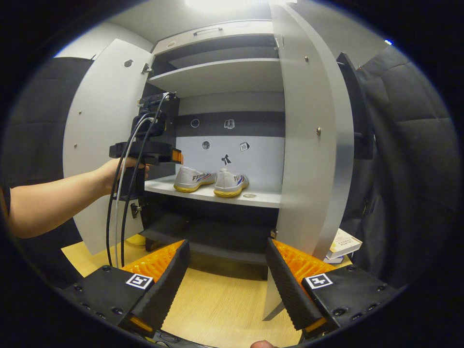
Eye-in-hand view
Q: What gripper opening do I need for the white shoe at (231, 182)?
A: Approximately 6.8 cm
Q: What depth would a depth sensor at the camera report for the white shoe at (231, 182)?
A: Approximately 37.3 cm
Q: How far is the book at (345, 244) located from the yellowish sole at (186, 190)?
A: Approximately 67.5 cm
